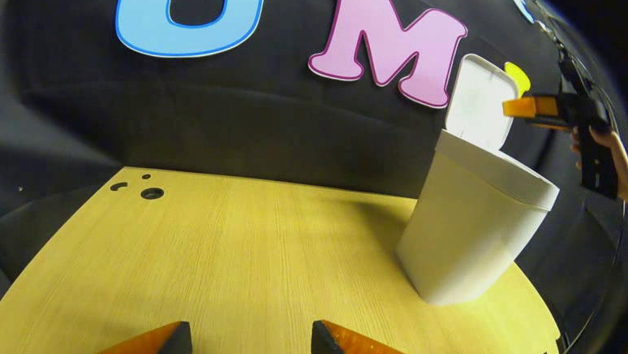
Q1. hey which is further back, the surface at x=361, y=186 or the surface at x=114, y=297
A. the surface at x=361, y=186 B. the surface at x=114, y=297
A1. A

Q2. So is the surface at x=124, y=75 further from the camera than 8 in, would you say?
A. Yes B. No
A2. A

Q3. distance from camera to the surface at x=338, y=154?
A. 3.2 in B. 6.3 in C. 24.3 in D. 12.4 in
A3. C

